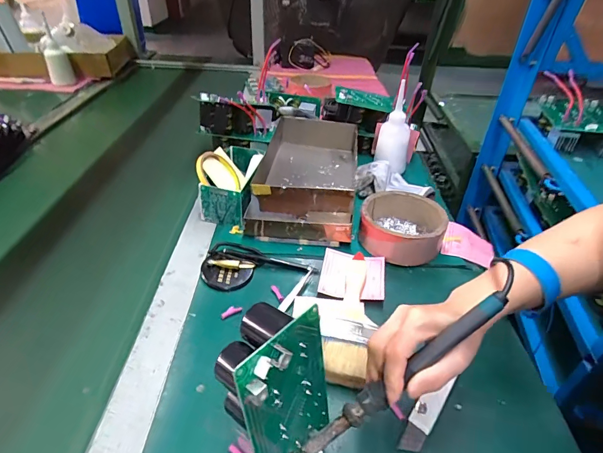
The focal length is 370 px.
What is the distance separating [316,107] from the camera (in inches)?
33.26

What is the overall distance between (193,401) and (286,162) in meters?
0.47

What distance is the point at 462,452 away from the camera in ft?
1.09

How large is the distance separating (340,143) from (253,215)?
29.2 centimetres

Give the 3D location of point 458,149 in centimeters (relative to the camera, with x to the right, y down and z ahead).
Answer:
(52.5, -25.7, 123.6)

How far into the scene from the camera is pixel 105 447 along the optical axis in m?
0.33

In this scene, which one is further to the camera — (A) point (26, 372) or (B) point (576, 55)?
(B) point (576, 55)

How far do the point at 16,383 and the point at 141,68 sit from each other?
1059mm

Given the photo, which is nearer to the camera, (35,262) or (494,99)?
(35,262)

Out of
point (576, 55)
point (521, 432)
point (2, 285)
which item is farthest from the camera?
point (576, 55)

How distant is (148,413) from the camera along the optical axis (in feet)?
1.15

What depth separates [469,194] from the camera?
3.110 ft

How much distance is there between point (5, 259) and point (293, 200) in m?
0.44

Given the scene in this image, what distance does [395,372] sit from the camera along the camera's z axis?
0.28 m

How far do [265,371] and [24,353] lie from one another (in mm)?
443

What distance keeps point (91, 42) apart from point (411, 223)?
43.16 inches

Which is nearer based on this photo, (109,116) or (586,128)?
(586,128)

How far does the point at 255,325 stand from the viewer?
294mm

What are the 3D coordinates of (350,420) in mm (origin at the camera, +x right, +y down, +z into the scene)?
(39, 156, 298)

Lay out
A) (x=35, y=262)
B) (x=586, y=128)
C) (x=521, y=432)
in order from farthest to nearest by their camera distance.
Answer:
1. (x=586, y=128)
2. (x=35, y=262)
3. (x=521, y=432)

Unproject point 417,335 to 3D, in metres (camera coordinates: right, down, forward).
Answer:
(0.091, 0.085, 0.289)

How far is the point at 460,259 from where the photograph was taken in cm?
53.8

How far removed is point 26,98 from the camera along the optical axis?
1.06 meters
